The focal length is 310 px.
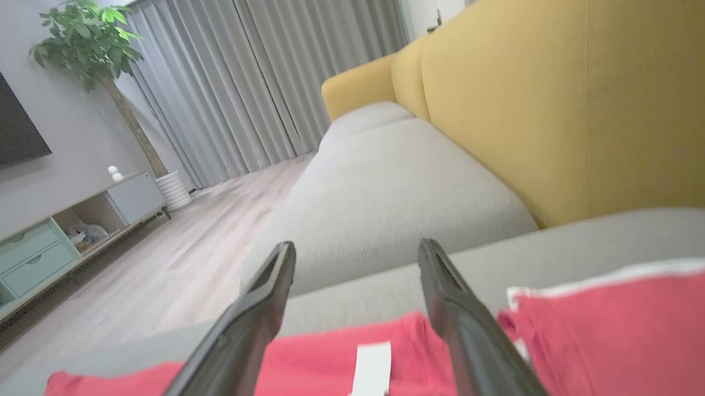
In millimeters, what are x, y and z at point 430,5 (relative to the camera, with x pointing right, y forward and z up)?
(507, 2081, 1258)

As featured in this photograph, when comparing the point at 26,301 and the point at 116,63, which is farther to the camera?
the point at 116,63

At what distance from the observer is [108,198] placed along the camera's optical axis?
7.436ft

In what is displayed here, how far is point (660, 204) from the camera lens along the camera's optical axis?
16.25 inches

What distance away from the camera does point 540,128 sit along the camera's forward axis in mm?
493

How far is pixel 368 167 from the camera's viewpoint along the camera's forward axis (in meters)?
0.851

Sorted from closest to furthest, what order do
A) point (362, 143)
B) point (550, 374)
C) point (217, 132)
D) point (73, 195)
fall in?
1. point (550, 374)
2. point (362, 143)
3. point (73, 195)
4. point (217, 132)

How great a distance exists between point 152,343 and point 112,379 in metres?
0.123

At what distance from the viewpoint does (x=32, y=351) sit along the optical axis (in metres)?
1.289

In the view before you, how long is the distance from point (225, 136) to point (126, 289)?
2362mm

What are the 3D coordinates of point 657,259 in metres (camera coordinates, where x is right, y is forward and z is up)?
(0.274, 0.259, -0.054)

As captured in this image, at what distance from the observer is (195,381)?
5.9 cm

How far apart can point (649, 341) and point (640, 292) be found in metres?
0.045

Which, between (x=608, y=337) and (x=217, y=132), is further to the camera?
(x=217, y=132)

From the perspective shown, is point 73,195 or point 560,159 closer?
point 560,159

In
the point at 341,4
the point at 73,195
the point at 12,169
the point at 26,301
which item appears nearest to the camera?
the point at 26,301

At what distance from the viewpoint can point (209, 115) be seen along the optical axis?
3.550m

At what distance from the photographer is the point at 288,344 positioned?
0.809ft

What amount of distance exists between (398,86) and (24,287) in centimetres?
254.9

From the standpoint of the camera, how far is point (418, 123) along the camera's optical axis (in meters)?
1.280

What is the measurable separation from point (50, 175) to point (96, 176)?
379mm

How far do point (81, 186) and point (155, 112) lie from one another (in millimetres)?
1419

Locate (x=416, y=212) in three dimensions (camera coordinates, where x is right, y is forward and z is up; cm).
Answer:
(11.2, 53.4, -2.5)
